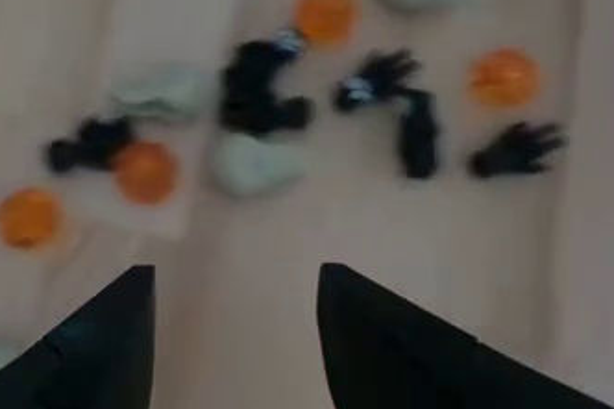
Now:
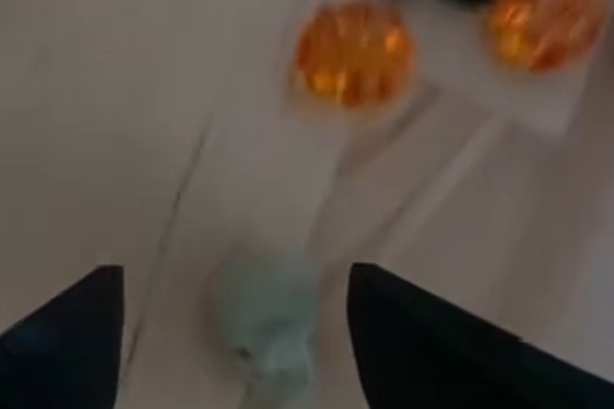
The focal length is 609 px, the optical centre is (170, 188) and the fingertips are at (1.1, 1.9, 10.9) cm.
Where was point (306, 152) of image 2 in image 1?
[17, 278]
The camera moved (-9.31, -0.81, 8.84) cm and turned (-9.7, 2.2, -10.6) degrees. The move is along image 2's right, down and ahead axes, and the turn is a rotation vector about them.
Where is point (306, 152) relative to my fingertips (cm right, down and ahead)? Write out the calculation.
In image 1: (17, 278)
Lens distortion: small
With the camera's turn undone = (17, 278) rotated by (9.7, -2.2, 10.6) degrees = (-11, 143)
Disparity in x = -11 - 306 = -317 px
Pixels from centre = -11 - 170 = -181 px
Depth = (focal length * move right - pixels from centre * move ahead) / disparity = (609 * (-9.31) - (-181) * 8.84) / (-317) = (-5669.79 - (-1600.04)) / (-317) = -4069.75 / (-317) = 12.8 cm
Right of the camera = (x - centre x) * depth / focal length = (306 - 170) * 12.8 / 609 = 2.9 cm
Down from the camera = (y - centre y) * depth / focal length = (152 - 188) * 12.8 / 609 = -0.8 cm
Offset = (right, down, depth) - fingertips = (2.9, -0.8, 12.8) - (1.1, 1.9, 10.9) = (1.8, -2.7, 1.9) cm
Between the fingers? no
